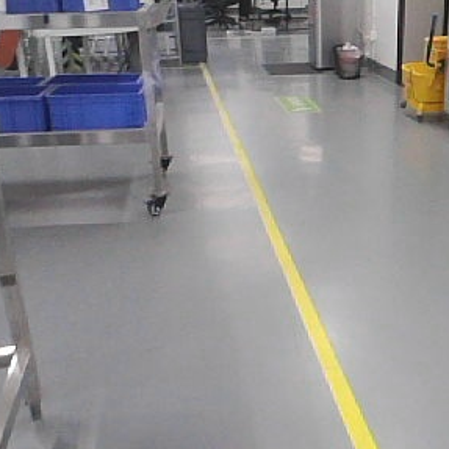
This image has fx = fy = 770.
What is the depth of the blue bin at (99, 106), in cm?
330.7
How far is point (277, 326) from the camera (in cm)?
247.9
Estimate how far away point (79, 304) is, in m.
2.643
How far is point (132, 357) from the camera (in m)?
2.292
